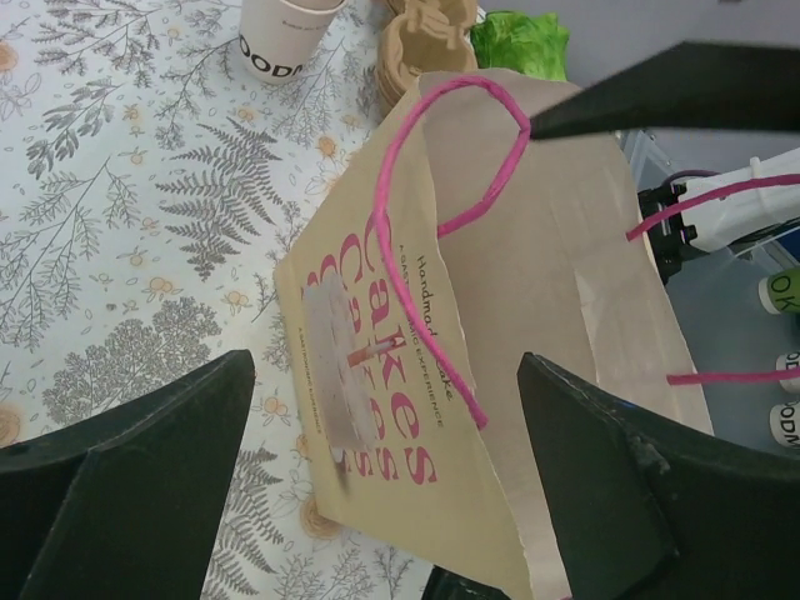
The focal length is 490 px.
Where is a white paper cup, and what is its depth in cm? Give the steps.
Position in the image: (784, 415)
Opposite edges: (785, 404), (785, 445)
Apparent size = 445 - 404 = 41 px
Real size ≈ 5.9 cm
Distance from the camera = focal length · real size / apparent size = 490 · 5.9 / 41 = 70.5 cm
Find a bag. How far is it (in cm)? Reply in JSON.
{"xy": [368, 394], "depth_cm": 25.9}
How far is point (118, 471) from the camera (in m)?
0.08
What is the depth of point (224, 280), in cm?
41.1
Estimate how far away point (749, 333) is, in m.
0.74
